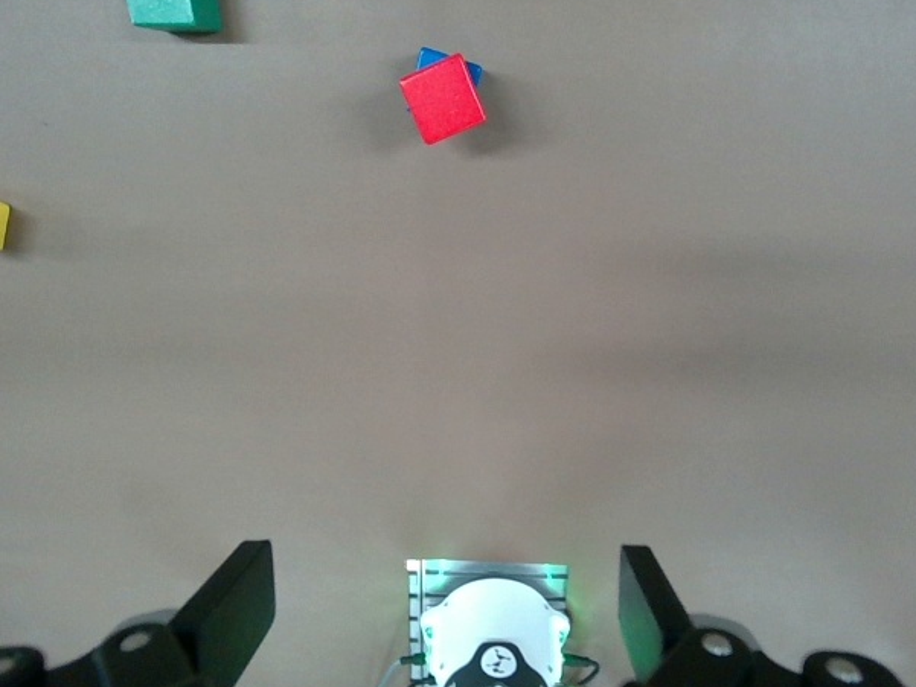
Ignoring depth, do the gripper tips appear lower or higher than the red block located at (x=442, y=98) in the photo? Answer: lower
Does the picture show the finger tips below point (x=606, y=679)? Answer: no
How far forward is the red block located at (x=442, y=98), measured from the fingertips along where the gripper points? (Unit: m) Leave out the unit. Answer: 0.289
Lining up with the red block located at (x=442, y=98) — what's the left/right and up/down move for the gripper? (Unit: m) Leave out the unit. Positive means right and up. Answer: -0.022, 0.207
